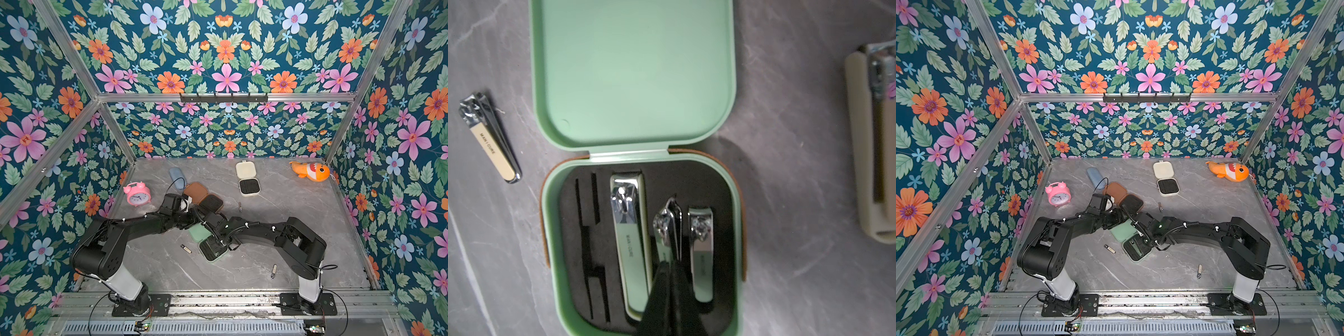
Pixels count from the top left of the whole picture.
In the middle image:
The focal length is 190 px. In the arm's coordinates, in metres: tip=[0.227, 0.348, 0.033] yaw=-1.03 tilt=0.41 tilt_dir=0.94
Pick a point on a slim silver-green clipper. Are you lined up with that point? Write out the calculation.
Slim silver-green clipper: at (664, 228)
Spot straight below the gripper: (662, 261)
Offset right in the picture ≈ 0.001 m
Offset up in the picture ≈ 0.019 m
Picture right, in the arm's axes = (cos(yaw), sin(yaw)) = (cos(-1.03), sin(-1.03)) = (0.515, -0.857)
Picture up, in the arm's axes = (-sin(yaw), cos(yaw)) = (0.857, 0.515)
Move = offset right * picture right + offset up * picture up = 0.001 * (0.515, -0.857) + 0.019 * (0.857, 0.515) = (0.017, 0.009) m
Goal = tip + move = (0.227, 0.348) + (0.017, 0.009) = (0.244, 0.357) m
Distance to move = sqrt(0.017^2 + 0.009^2) = 0.019 m
Lined up (within 0.02 m)? 0.019 < 0.02, so yes
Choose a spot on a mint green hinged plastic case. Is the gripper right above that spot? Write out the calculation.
Mint green hinged plastic case: at (551, 233)
Spot straight below the gripper: (662, 261)
Offset right in the picture ≈ -0.070 m
Offset up in the picture ≈ 0.009 m
Picture right, in the arm's axes = (cos(yaw), sin(yaw)) = (cos(-1.03), sin(-1.03)) = (0.515, -0.857)
Picture up, in the arm's axes = (-sin(yaw), cos(yaw)) = (0.857, 0.515)
Move = offset right * picture right + offset up * picture up = -0.070 * (0.515, -0.857) + 0.009 * (0.857, 0.515) = (-0.028, 0.065) m
Goal = tip + move = (0.227, 0.348) + (-0.028, 0.065) = (0.199, 0.413) m
Distance to move = sqrt((-0.028)^2 + 0.065^2) = 0.071 m
Lined up (within 0.02 m)? 0.071 >= 0.02, so no
